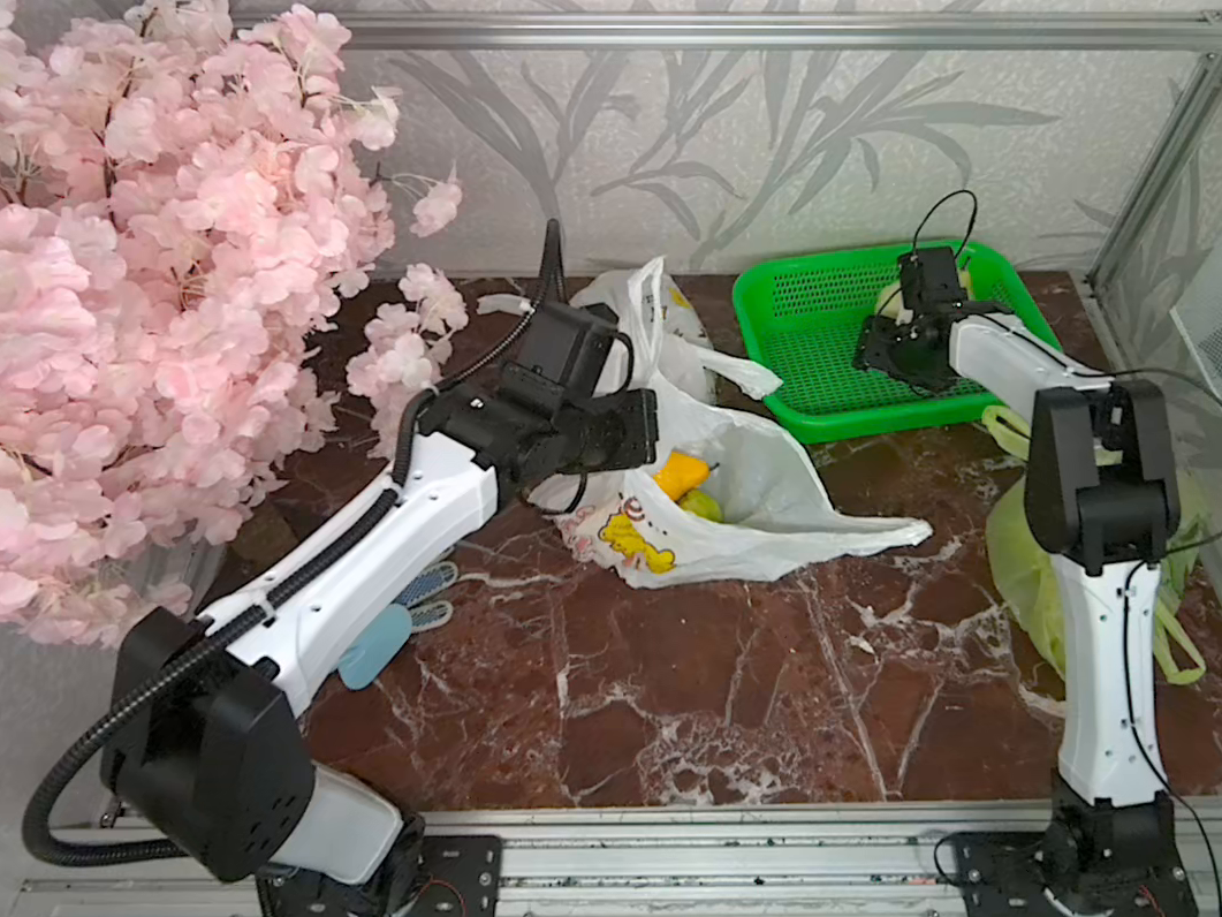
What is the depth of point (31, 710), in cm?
76.8
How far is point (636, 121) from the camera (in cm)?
108.0
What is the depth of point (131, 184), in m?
0.56
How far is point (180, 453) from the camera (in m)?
0.61
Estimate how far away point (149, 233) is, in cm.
57.0
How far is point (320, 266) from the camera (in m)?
0.58
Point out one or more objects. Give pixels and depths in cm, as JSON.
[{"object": "pink artificial blossom tree", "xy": [28, 315], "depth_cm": 42.7}]
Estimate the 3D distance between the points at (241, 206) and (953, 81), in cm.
83.4
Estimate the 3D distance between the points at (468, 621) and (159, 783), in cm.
47.2
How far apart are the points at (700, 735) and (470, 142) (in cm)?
75.9
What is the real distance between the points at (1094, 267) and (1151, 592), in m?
0.74
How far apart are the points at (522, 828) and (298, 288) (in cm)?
55.3
